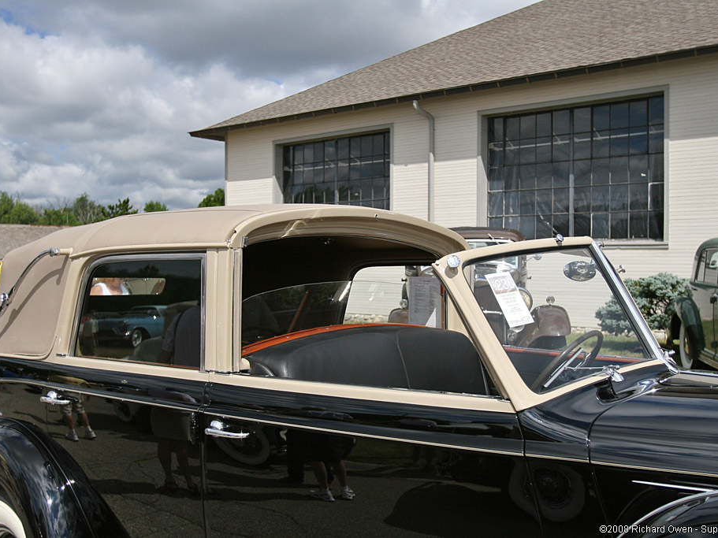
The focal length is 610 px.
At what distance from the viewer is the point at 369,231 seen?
2.87m

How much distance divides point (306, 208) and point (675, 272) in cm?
1093

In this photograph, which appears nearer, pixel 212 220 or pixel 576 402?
pixel 576 402

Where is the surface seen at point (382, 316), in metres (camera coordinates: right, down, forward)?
(0.14, 0.28, 3.57)

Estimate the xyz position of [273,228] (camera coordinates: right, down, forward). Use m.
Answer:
(-0.34, -0.16, 2.42)

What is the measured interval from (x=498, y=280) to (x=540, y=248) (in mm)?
231

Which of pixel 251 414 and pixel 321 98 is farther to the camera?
pixel 321 98

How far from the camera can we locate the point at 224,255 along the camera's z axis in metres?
2.20

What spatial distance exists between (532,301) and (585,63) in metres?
10.9

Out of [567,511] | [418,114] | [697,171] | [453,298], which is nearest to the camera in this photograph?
[567,511]

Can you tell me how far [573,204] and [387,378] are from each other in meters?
11.4

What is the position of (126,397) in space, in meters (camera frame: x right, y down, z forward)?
(-0.89, 0.49, 2.34)

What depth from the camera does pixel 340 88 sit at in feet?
55.4

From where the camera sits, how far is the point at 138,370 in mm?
2386

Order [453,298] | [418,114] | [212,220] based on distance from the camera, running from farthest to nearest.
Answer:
[418,114], [212,220], [453,298]

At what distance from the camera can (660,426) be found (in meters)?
1.65

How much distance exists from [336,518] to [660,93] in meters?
12.3

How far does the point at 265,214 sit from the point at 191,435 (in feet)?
2.80

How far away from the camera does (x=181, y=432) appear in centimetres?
219

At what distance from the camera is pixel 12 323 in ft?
9.42

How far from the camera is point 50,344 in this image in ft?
8.65

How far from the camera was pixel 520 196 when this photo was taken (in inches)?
537

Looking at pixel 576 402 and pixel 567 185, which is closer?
pixel 576 402
